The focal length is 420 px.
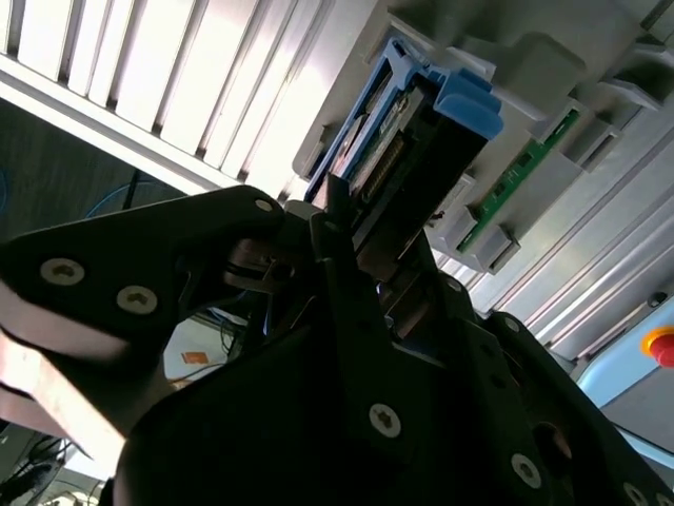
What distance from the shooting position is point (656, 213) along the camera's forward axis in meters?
0.356

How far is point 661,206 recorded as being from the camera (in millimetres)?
352

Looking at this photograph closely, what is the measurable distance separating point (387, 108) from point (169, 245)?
10.9 cm

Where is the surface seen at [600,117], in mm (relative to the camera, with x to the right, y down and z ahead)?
(200, -100, 311)

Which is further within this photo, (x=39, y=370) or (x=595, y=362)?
(x=595, y=362)

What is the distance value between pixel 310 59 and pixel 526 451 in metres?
0.304

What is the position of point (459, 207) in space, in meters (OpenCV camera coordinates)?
(0.106, -0.037, 0.357)

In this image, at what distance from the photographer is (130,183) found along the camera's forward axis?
1.214 metres

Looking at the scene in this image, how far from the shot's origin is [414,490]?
2.45 inches

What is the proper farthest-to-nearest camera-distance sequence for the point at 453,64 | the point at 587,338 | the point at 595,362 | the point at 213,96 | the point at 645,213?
the point at 587,338 → the point at 595,362 → the point at 645,213 → the point at 213,96 → the point at 453,64

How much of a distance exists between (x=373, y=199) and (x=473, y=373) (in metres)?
0.063

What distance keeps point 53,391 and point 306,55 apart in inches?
11.71

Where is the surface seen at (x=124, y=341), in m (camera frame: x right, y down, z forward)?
(-0.033, 0.014, 0.065)

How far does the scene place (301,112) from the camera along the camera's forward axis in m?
0.332

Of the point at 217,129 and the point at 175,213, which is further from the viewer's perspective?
the point at 217,129

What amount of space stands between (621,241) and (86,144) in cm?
134.1

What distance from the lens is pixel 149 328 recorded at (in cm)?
6.7

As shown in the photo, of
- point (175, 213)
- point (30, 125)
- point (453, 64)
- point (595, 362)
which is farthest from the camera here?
point (30, 125)

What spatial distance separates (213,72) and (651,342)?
440 mm

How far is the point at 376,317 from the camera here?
0.088 m

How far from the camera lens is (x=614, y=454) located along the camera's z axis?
0.282 feet

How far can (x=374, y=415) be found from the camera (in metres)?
0.066

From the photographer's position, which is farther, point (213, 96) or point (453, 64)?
point (213, 96)
